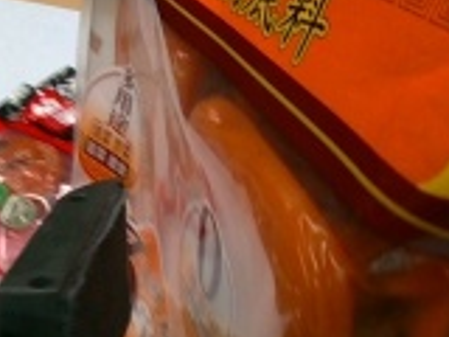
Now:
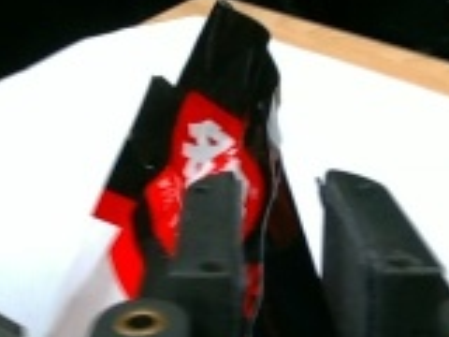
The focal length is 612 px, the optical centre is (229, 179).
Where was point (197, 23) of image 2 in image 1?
out of view
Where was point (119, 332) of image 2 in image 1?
on the gripper
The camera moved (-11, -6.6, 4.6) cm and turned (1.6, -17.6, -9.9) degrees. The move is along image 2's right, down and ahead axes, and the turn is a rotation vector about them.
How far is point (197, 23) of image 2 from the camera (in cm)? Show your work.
In image 1: out of view, so can't triangulate
Depth by eye ≈ 66.2 cm
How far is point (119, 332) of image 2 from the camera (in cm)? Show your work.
In image 1: it moves with the camera, so can't triangulate
Depth by eye ≈ 6.7 cm
